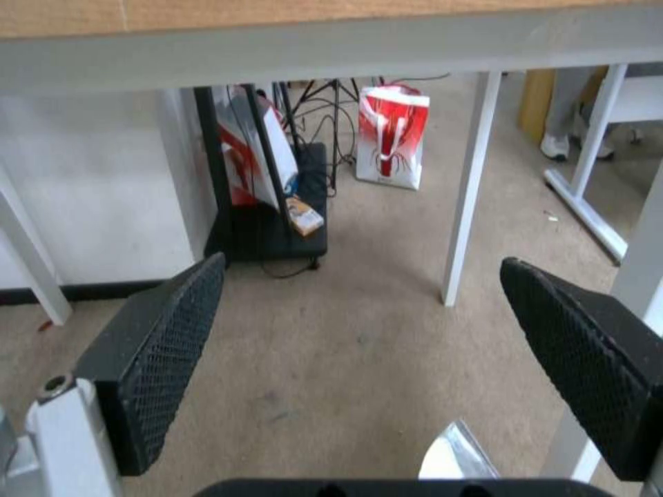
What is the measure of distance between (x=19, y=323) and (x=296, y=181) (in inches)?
38.31

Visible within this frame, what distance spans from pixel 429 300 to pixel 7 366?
123.1cm

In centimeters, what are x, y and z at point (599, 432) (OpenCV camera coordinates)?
(6.4, 3.3, 8.0)

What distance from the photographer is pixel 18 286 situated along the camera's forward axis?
1052 mm

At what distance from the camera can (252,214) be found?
4.106ft

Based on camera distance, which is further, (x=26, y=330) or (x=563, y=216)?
(x=563, y=216)

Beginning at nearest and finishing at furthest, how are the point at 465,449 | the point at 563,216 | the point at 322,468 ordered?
the point at 465,449 → the point at 322,468 → the point at 563,216

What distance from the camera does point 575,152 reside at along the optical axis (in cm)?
170.3

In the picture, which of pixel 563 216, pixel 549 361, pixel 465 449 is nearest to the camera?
pixel 549 361

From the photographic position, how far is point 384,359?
916 millimetres

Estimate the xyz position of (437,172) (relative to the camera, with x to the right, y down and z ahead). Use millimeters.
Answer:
(498, -276, 1600)

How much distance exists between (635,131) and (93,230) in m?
2.498

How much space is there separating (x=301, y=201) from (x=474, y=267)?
652mm

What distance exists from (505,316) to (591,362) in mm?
1040

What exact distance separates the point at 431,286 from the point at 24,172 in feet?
3.894

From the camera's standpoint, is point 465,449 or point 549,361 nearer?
point 549,361

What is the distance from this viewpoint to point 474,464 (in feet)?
1.457

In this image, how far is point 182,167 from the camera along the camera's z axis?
97.7 centimetres

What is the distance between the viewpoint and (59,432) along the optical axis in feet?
0.186

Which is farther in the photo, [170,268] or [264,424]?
[170,268]

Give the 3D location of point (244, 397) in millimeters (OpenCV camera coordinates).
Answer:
(-224, 282, 849)

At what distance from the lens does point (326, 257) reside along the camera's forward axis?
1201 millimetres

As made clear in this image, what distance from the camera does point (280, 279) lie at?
1.134m
